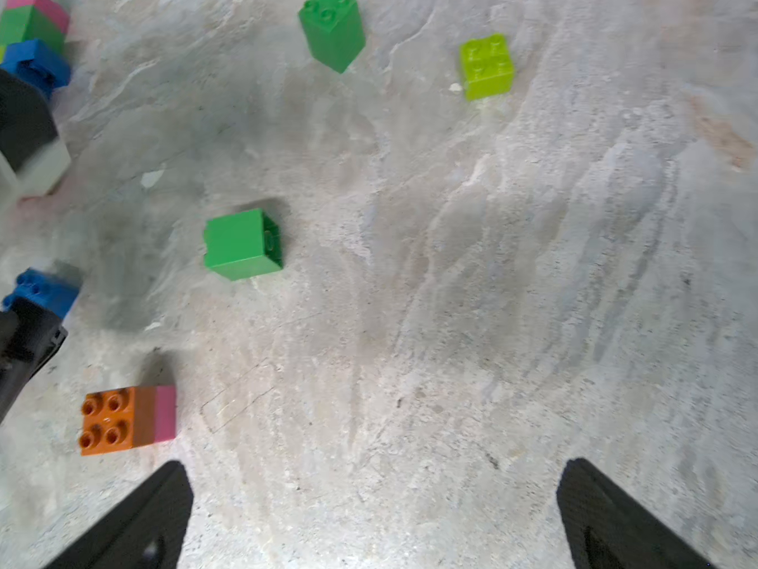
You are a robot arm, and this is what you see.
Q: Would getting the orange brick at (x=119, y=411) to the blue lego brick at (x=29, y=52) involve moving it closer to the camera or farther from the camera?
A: farther
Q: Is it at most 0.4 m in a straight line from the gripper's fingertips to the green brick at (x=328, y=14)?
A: yes
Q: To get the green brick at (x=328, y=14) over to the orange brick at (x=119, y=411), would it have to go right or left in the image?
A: left
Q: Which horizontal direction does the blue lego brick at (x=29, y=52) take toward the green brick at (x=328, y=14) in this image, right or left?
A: right
